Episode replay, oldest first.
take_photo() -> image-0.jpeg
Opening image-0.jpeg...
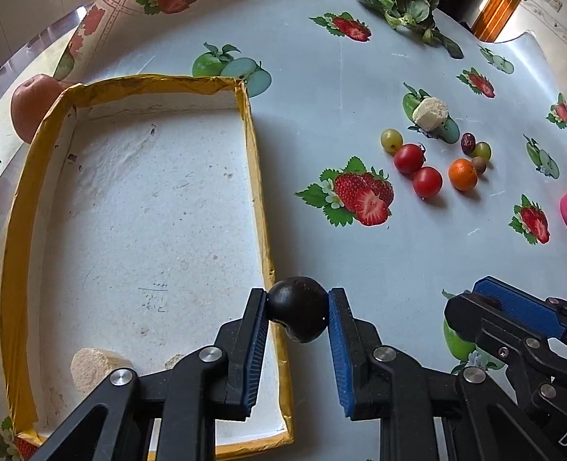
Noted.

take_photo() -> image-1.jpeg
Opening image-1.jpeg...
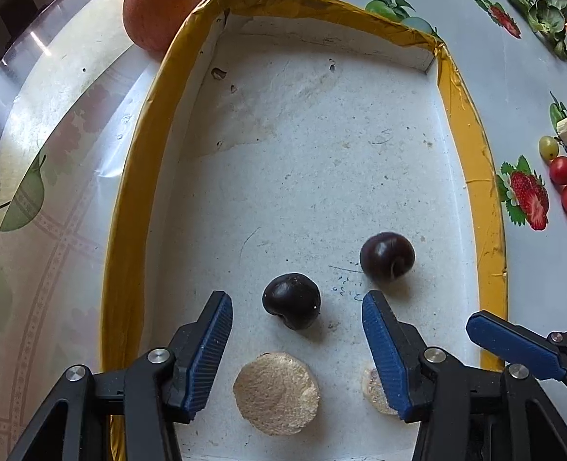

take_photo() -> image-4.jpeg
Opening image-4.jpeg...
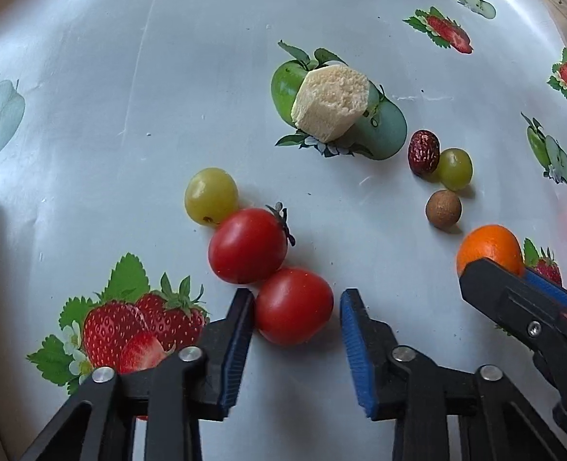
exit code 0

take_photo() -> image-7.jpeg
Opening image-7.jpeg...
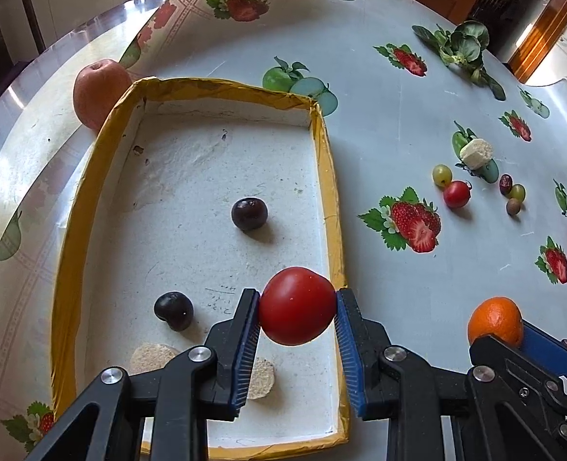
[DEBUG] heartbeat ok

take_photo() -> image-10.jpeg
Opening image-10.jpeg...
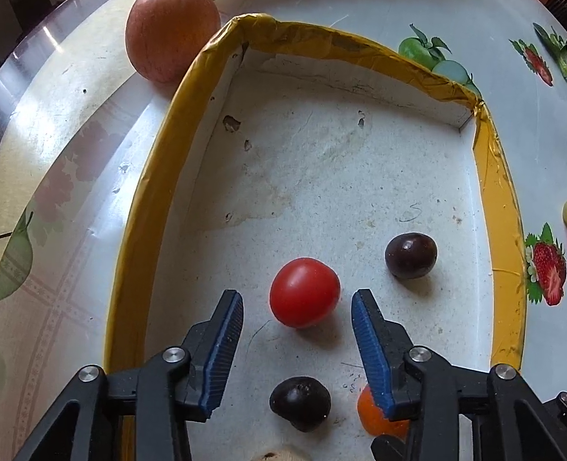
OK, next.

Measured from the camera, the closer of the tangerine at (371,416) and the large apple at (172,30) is the tangerine.
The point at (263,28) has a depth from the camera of six inches.
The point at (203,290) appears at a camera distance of six inches.
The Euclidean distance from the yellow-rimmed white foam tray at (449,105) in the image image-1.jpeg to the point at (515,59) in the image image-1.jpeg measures eight inches.
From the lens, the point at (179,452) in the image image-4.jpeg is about two inches away.
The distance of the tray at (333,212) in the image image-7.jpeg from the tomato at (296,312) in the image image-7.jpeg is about five inches.
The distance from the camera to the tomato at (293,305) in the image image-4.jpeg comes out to four inches.
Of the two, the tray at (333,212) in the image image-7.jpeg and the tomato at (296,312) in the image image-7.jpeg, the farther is the tray.
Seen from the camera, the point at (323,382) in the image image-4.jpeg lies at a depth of five inches.
